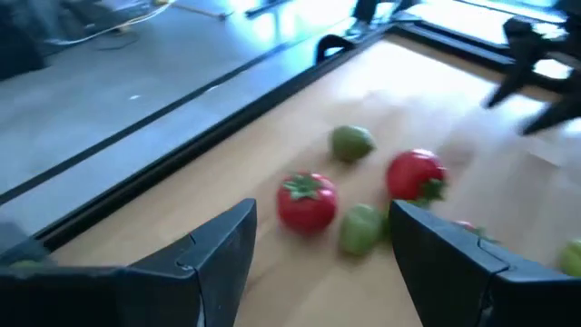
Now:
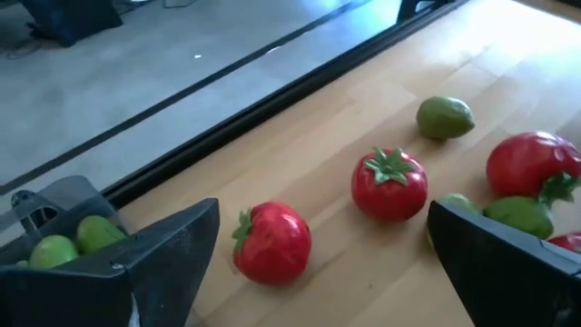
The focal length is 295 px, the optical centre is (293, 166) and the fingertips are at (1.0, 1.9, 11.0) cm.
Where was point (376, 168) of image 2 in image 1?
[292, 188]
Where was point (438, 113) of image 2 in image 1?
[345, 139]
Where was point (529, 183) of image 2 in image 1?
[412, 189]
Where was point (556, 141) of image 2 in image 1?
[428, 155]
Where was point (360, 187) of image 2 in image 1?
[281, 206]
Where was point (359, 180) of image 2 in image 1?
[280, 199]
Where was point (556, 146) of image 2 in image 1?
[427, 159]
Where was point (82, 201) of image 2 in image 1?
[10, 247]
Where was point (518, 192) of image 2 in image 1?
[406, 196]
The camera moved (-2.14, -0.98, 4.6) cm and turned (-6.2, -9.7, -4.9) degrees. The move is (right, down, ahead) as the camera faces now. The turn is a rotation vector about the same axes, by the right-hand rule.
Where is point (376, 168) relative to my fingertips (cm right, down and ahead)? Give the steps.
Match in image 1: (292, 188)
Lens distortion: small
With the camera's turn undone = (292, 188) rotated by (6.2, 9.7, 4.9) degrees = (342, 158)
Disparity in x = 342 - 376 = -34 px
Pixels from centre = 342 - 293 = 49 px
Depth = (focal length × move right - pixels from centre × move ahead) / disparity = (295 × (-2.14) - 49 × 4.6) / (-34) = (-631.3 - 225.4) / (-34) = -856.7 / (-34) = 25.2 cm
Right of the camera = (x - centre x) × depth / focal length = (376 - 293) × 25.2 / 295 = 7.1 cm
Down from the camera = (y - centre y) × depth / focal length = (168 - 166) × 25.2 / 295 = 0.2 cm
From the fingertips = (right, down, depth) - fingertips = (7.1, 0.2, 25.2) - (1.0, 1.9, 11.0) = (6.1, -1.7, 14.2) cm
Would the fingertips close on that exact spot? no
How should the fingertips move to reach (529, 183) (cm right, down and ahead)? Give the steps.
Match in image 1: (412, 189)
Lens distortion: small
With the camera's turn undone = (412, 189) rotated by (6.2, 9.7, 4.9) degrees = (473, 171)
Disparity in x = 473 - 529 = -56 px
Pixels from centre = 473 - 293 = 180 px
Depth = (focal length × move right - pixels from centre × move ahead) / disparity = (295 × (-2.14) - 180 × 4.6) / (-56) = (-631.3 - 828) / (-56) = -1459.3 / (-56) = 26.1 cm
Right of the camera ≈ 21.2 cm
Down from the camera ≈ 1.5 cm
From the fingertips = (right, down, depth) - fingertips = (21.2, 1.5, 26.1) - (1.0, 1.9, 11.0) = (20.2, -0.4, 15.1) cm
Would the fingertips close on that exact spot? no
